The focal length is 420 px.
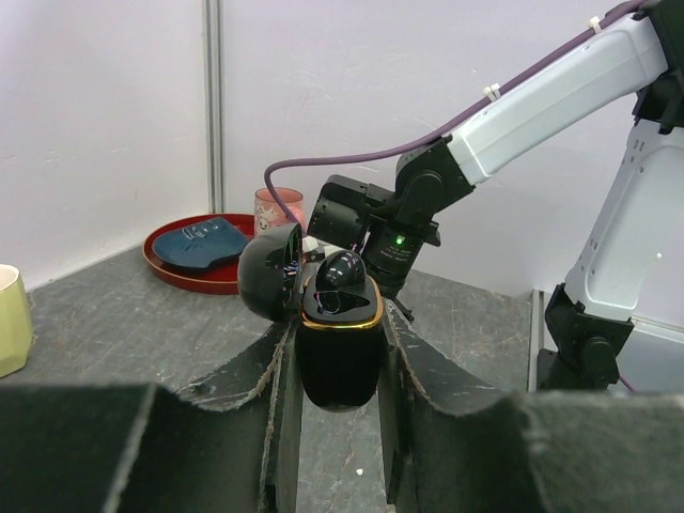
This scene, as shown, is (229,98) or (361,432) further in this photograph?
(229,98)

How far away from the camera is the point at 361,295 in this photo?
12.1 cm

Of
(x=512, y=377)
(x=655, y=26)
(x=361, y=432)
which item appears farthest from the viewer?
(x=512, y=377)

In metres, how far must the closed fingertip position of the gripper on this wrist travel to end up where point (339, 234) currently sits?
0.284

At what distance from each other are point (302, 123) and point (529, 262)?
520 mm

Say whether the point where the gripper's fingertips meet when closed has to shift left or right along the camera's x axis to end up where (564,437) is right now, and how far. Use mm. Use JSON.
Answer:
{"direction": "right", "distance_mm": 18}

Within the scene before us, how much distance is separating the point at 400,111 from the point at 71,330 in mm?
629

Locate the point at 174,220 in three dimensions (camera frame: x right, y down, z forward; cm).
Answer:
(-37.8, -8.1, 91.1)

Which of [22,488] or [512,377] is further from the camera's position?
[512,377]

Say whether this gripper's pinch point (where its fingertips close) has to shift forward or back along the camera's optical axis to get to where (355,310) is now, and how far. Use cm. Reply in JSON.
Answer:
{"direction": "back", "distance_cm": 3.2}

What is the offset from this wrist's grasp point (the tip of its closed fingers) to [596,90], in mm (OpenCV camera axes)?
(211, -160, 200)

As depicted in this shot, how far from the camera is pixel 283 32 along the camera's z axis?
79.9 cm

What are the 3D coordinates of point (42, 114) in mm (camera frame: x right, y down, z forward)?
(-449, -210, 608)

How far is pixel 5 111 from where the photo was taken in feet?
1.857

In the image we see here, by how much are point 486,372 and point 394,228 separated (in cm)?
27.3

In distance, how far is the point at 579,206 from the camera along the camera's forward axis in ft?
2.335

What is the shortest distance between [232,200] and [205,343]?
1.686 ft

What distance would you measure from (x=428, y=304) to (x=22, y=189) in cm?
64.8

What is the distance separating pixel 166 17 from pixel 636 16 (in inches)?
29.39

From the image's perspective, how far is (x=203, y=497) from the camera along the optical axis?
0.159 feet

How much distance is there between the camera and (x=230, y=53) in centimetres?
85.9

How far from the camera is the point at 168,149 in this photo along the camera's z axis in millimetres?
840

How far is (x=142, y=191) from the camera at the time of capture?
0.812 metres

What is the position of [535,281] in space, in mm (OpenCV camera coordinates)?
(354, 45, 786)

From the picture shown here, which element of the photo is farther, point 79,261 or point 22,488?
point 79,261

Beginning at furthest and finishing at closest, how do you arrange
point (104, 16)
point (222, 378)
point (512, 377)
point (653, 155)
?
point (104, 16) → point (512, 377) → point (653, 155) → point (222, 378)

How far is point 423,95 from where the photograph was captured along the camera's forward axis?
74.1 cm
